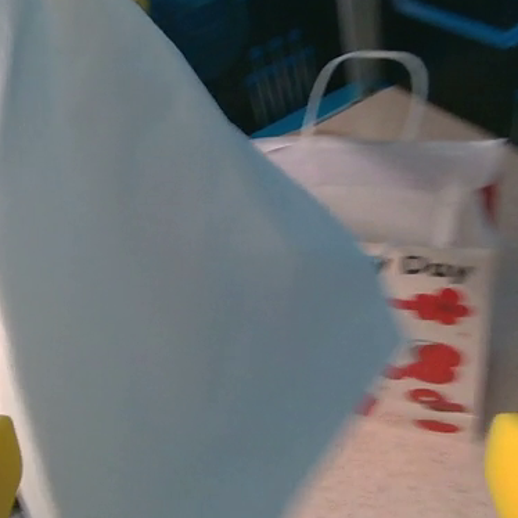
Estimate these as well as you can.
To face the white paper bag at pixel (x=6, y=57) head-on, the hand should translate 0.05 meters left and 0.06 meters up.
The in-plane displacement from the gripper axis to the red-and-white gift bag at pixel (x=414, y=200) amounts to 0.13 meters right and 0.09 meters down.
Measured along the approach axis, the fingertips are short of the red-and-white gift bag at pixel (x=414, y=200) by 0.32 meters.
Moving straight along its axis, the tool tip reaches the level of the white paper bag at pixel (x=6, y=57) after 0.04 meters.
